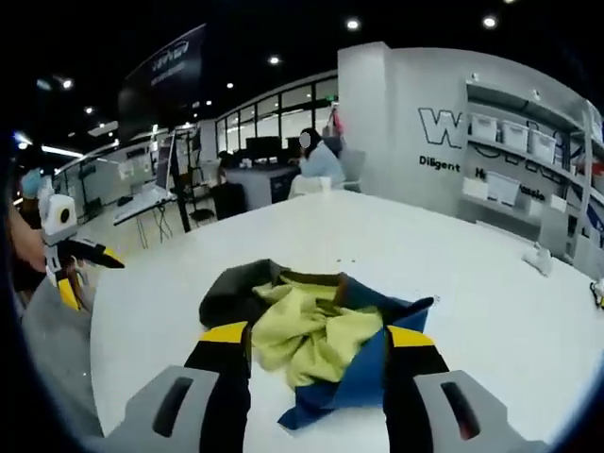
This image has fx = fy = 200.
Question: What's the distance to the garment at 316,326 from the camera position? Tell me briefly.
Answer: About 23.8 cm.

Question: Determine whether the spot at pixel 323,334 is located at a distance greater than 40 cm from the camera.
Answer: No.

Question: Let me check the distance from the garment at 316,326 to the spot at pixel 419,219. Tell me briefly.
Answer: 64.4 cm

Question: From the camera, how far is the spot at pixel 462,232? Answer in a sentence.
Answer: Its depth is about 59.0 cm.

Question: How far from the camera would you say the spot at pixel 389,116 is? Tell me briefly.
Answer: Roughly 202.3 cm.

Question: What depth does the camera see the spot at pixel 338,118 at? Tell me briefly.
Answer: About 232.7 cm.

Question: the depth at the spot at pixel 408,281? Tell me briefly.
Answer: 37.4 cm.

